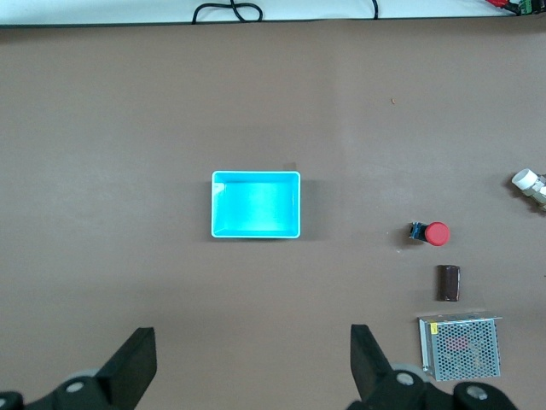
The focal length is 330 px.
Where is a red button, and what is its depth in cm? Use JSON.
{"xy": [437, 232], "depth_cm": 52.3}
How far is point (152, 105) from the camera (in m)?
0.616
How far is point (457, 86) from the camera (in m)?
0.607
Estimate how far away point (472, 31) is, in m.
0.609
